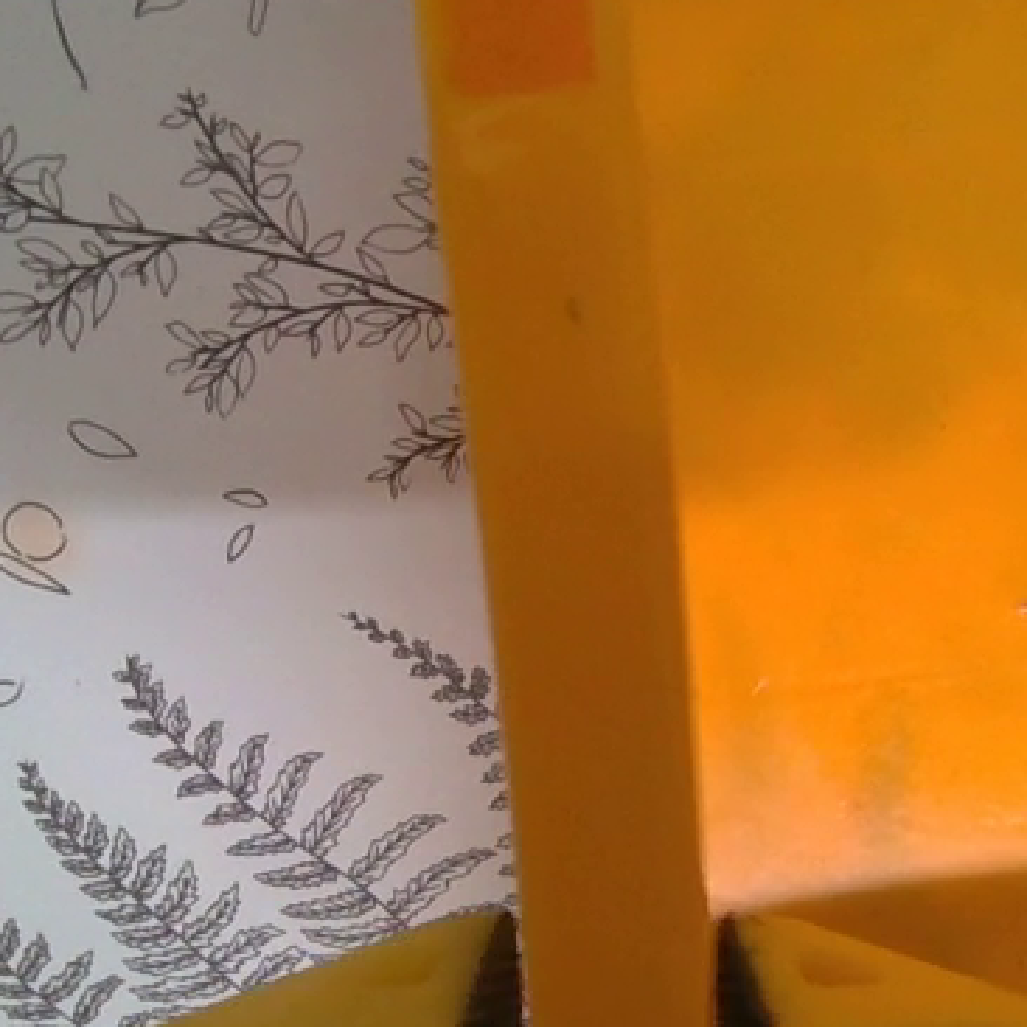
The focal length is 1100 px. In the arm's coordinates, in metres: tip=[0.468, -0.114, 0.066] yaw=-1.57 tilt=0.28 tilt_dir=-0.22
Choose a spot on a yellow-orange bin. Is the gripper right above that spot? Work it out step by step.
Yellow-orange bin: pixel (972, 276)
Where the gripper would land: (594, 771)
Offset right in the image: about 0.045 m
Offset up in the image: about 0.060 m
Image right, in the arm's axes = (cos(yaw), sin(yaw)) = (cos(-1.57), sin(-1.57)) = (0.001, -1.000)
Image up, in the arm's axes = (-sin(yaw), cos(yaw)) = (1.000, 0.001)
Move = offset right * image right + offset up * image up = 0.045 * (0.001, -1.000) + 0.060 * (1.000, 0.001) = (0.060, -0.045) m
Target = tip + move = (0.468, -0.114) + (0.060, -0.045) = (0.528, -0.159) m
Distance to move = sqrt(0.060^2 + (-0.045)^2) = 0.075 m
Lined up (within 0.02 m)? 0.075 >= 0.02, so no
